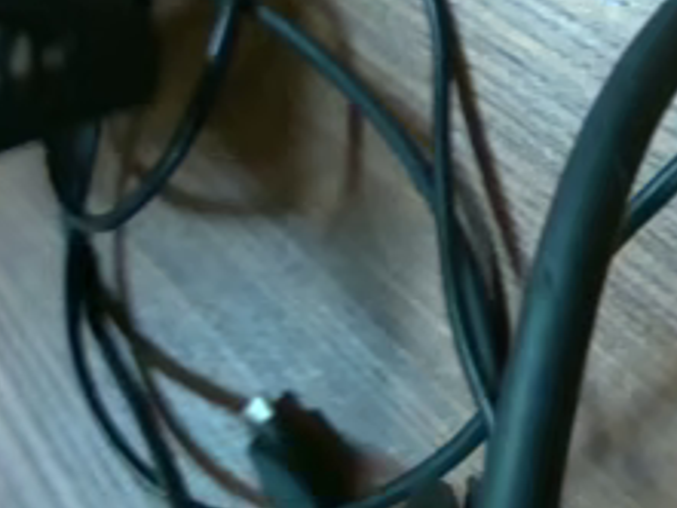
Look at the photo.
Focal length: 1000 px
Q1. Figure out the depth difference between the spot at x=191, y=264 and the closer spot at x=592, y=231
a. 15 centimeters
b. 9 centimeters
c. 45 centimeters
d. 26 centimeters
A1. a.

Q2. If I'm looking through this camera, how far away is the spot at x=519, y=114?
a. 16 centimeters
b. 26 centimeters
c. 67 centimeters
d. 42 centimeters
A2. a.

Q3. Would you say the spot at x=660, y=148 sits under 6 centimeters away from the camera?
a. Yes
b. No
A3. b.

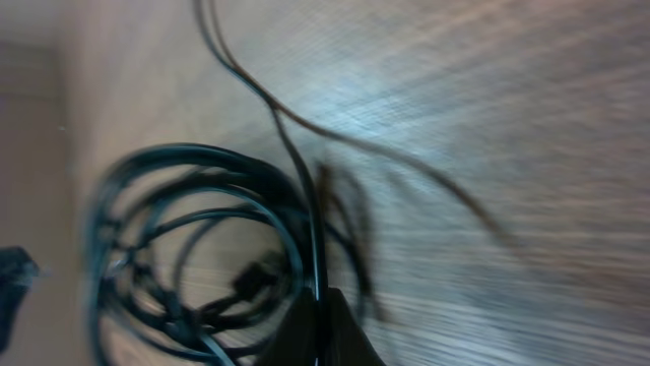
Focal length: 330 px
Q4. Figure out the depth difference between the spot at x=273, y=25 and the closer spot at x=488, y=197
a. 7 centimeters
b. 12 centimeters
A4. a.

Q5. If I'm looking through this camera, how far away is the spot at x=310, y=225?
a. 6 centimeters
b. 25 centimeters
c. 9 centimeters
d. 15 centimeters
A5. d.

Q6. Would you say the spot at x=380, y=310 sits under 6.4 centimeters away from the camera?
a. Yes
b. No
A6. b.

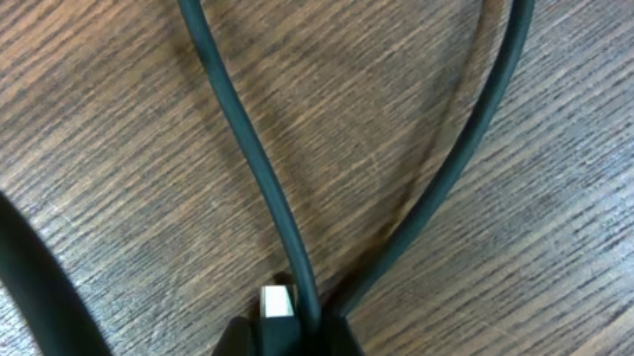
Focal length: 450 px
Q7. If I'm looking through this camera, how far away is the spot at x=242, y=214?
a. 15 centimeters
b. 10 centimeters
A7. b.

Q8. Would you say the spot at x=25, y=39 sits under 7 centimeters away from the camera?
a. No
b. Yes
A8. a.

